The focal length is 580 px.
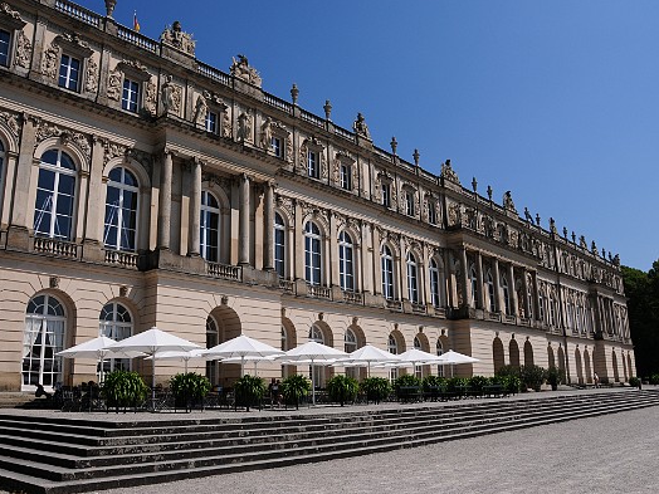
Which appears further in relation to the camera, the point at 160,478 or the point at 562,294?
the point at 562,294

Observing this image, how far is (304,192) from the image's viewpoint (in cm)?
3107

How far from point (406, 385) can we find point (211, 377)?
28.5 feet

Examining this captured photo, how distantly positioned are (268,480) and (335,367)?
20.2 meters

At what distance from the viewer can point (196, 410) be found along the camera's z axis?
1884 cm

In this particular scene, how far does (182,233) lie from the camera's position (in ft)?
78.4

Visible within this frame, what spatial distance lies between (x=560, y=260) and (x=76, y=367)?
171ft

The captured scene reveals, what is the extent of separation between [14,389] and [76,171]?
8.04m

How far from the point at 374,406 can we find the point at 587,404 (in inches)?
540

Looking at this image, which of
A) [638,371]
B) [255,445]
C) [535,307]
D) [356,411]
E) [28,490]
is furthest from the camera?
[638,371]

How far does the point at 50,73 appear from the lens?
2144 cm

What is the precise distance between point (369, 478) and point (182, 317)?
1373cm

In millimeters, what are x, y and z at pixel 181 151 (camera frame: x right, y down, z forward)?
(-6082, -3936, 24102)

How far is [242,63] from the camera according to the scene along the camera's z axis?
28637mm

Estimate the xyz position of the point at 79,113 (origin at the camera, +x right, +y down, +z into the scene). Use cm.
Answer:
(-938, -501, 2203)

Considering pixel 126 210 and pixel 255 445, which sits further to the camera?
pixel 126 210

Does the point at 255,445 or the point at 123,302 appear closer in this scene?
the point at 255,445

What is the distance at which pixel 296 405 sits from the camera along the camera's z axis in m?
20.5

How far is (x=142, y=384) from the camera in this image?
1697 centimetres

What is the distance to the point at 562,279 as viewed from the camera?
195ft

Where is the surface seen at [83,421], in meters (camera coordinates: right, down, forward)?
(-5.02, 3.57, 11.97)

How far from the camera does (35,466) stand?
992 cm

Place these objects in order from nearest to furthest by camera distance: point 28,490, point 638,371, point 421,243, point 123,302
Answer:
point 28,490
point 123,302
point 421,243
point 638,371
